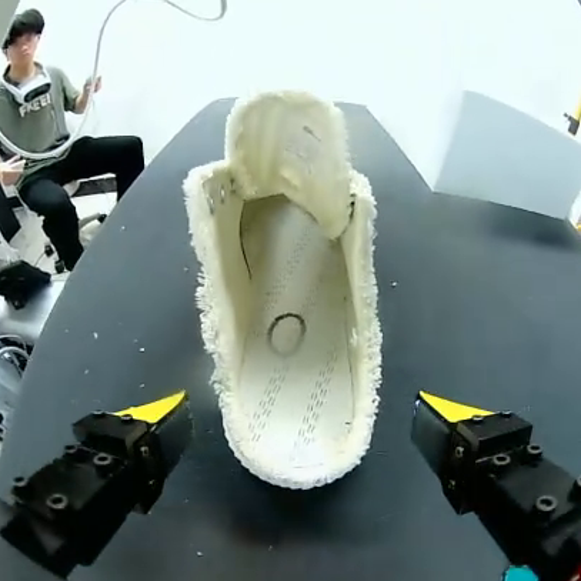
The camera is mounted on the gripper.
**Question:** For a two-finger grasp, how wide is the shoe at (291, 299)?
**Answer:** ~0.078 m

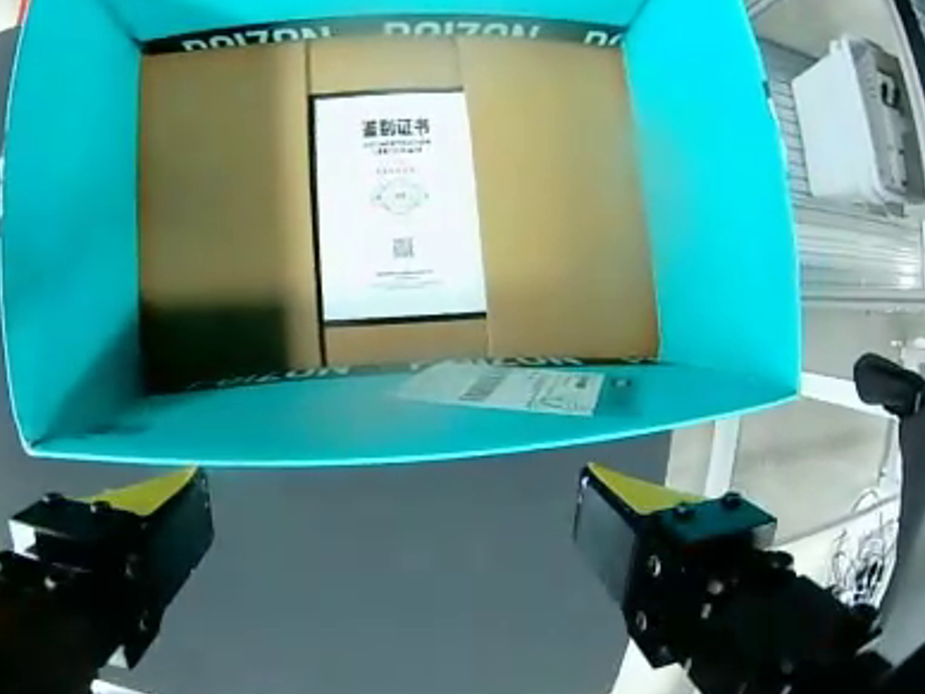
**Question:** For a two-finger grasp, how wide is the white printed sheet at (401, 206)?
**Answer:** ~0.113 m

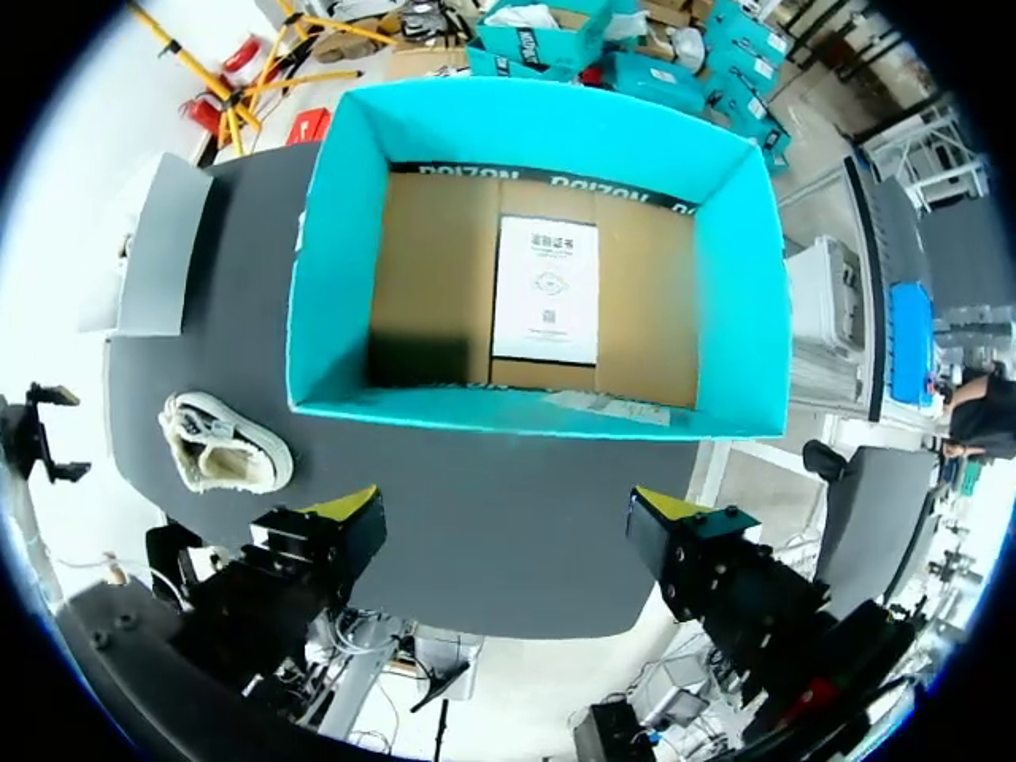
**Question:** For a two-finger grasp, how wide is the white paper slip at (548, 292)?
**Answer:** ~0.114 m

